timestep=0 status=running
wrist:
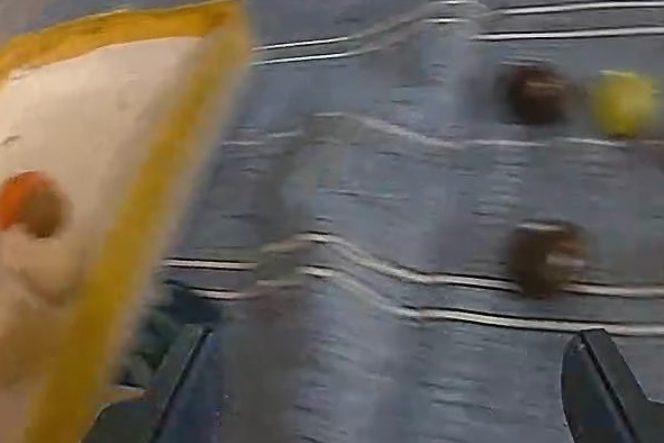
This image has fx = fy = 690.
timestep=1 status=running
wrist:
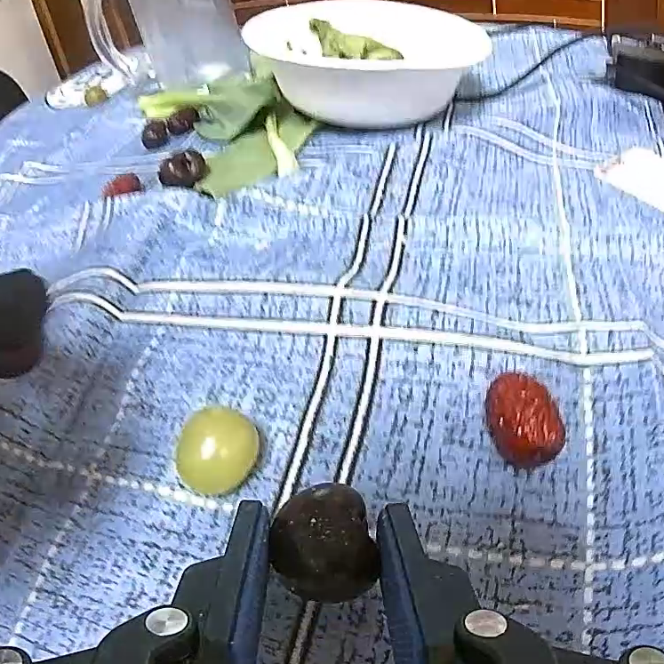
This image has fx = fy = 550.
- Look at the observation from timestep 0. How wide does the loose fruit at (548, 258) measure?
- The estimated width of the loose fruit at (548, 258) is 1.0 inches.
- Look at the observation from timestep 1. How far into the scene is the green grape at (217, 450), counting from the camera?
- The camera is separated from the green grape at (217, 450) by 5.9 inches.
